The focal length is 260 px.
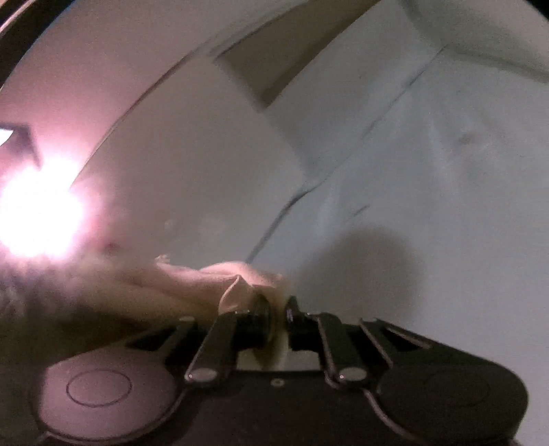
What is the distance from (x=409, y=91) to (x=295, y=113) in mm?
439

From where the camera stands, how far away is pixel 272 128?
54.5cm

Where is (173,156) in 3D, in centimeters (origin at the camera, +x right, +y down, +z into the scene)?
(-19.6, -15.0, 42.4)

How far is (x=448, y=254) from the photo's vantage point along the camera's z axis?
15.33 inches

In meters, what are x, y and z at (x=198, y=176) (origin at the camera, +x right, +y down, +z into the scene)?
(-0.157, -0.120, 0.466)

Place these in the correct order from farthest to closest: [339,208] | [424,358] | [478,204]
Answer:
[339,208] → [478,204] → [424,358]

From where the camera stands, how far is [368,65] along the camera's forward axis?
2.179 feet

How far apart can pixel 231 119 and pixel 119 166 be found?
0.240m

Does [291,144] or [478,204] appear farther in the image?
[291,144]

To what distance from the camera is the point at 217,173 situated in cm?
49.2

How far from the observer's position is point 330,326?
0.279ft

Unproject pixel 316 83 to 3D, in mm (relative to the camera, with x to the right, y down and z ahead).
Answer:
(105, -447, 634)

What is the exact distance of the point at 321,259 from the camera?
20.63 inches

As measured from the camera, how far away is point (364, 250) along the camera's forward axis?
0.486m

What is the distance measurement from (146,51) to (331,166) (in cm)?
53.5

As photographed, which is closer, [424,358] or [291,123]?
[424,358]

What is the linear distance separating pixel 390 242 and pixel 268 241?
28.8 centimetres

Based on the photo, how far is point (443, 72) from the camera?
670mm

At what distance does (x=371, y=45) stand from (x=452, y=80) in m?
0.321

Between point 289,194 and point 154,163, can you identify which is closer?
point 154,163

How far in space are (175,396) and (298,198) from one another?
2.058 ft

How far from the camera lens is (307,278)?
0.514 metres

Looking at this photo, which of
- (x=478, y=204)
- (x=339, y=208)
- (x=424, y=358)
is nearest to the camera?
(x=424, y=358)
